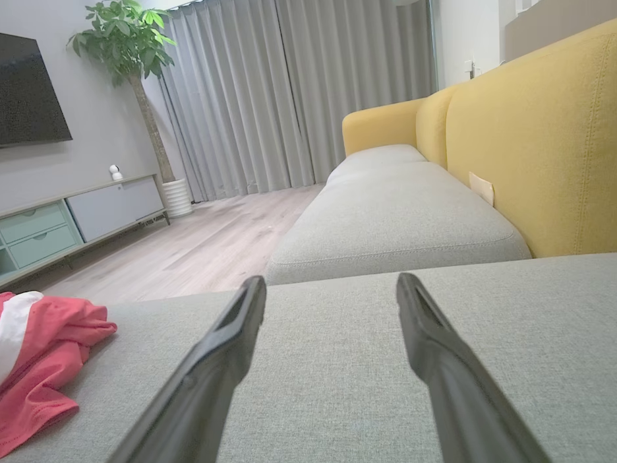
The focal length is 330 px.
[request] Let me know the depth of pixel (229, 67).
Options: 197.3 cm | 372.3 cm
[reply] 372.3 cm
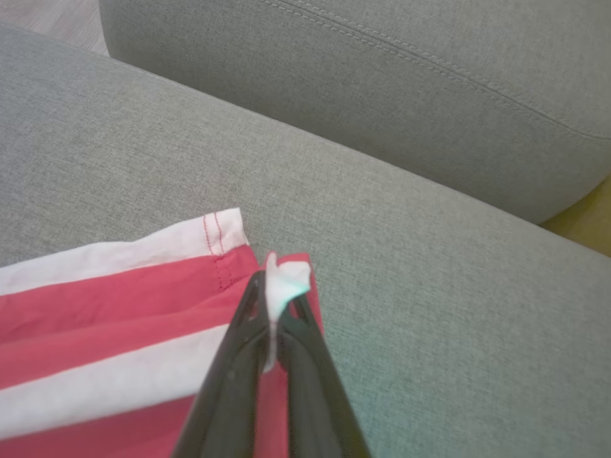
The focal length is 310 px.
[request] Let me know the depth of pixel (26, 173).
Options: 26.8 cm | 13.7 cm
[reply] 13.7 cm
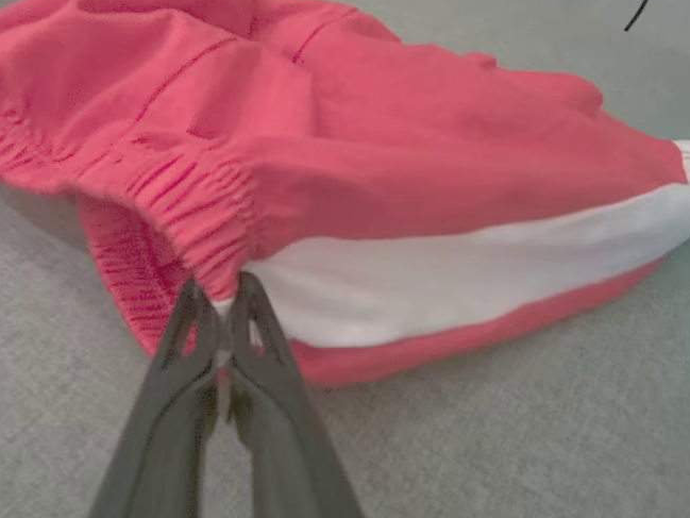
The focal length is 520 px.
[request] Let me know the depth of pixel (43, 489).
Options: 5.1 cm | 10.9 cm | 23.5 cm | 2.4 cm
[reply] 10.9 cm
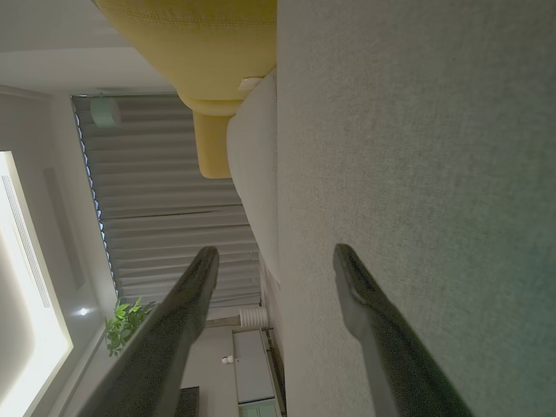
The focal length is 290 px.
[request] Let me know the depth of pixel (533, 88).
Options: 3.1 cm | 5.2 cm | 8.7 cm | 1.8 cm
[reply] 8.7 cm
